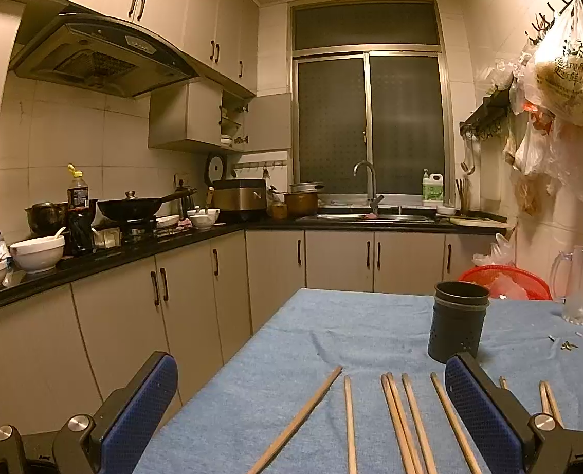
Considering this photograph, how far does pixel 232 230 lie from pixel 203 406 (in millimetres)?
1388

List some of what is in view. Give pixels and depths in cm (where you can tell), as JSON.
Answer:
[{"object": "clear glass mug", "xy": [580, 285]}, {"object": "red basket", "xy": [508, 280], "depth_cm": 80.1}, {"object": "dark cylindrical utensil holder", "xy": [457, 322], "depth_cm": 35.7}]

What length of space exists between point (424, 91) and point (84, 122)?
7.091ft

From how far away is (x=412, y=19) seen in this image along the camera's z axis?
1.906 metres

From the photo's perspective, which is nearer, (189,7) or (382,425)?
(382,425)

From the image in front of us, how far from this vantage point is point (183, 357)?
4.081 feet

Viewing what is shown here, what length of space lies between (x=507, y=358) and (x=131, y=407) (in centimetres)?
47.7

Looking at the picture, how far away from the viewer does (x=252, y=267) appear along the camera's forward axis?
6.023 ft

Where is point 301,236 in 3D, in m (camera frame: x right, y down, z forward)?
(0.051, -0.004, 1.717)

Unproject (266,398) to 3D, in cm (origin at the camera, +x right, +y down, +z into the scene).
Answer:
(-3.1, 18.0, 32.2)

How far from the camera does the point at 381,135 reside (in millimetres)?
2129

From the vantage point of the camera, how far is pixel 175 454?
0.224m

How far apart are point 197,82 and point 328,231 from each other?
3.835 feet

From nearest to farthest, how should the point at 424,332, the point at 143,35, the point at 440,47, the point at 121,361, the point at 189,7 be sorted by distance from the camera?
the point at 424,332
the point at 121,361
the point at 143,35
the point at 189,7
the point at 440,47

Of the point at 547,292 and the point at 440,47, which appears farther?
the point at 440,47

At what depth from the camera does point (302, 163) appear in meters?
2.328

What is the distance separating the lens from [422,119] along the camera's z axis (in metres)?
2.021

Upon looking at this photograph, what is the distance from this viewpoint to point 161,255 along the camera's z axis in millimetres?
1138
